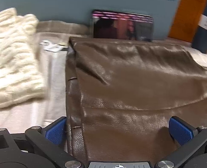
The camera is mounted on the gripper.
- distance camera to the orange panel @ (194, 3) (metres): 0.400
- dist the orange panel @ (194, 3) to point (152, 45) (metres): 0.324
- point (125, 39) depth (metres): 0.341
